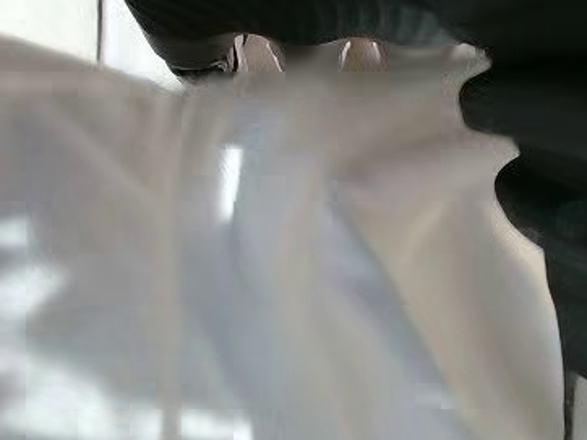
<question>What's the distance from my viewpoint to the spot at column 263, row 10?
1) 8.5 centimetres
2) 4.4 centimetres</question>
<answer>1) 8.5 centimetres</answer>
<question>What depth would a depth sensor at the camera report for the spot at column 518, row 164?
1) 3.1 centimetres
2) 6.0 centimetres</question>
<answer>2) 6.0 centimetres</answer>
<question>Which of the spot at column 573, row 263 and the spot at column 305, row 12 is at the greater distance from the camera?
1) the spot at column 305, row 12
2) the spot at column 573, row 263</question>
<answer>1) the spot at column 305, row 12</answer>
<question>Tell me how far it is between the spot at column 518, row 164 and the spot at column 258, row 23.
1) 2.4 centimetres
2) 4.9 centimetres
3) 21.5 centimetres
4) 10.3 centimetres</question>
<answer>2) 4.9 centimetres</answer>
